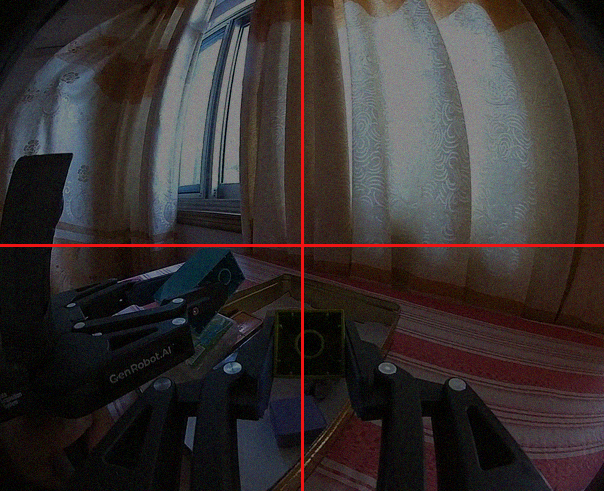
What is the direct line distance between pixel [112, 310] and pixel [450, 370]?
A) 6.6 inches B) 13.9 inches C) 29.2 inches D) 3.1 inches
B)
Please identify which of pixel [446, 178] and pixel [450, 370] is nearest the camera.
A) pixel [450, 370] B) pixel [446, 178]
A)
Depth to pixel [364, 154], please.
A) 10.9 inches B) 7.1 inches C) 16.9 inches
C)
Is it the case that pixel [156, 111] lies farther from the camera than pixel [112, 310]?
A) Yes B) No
A)
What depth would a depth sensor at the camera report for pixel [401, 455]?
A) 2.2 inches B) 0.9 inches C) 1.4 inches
C)
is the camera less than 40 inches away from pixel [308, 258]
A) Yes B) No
A)
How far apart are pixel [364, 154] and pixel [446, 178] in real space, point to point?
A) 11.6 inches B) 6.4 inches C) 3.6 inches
B)
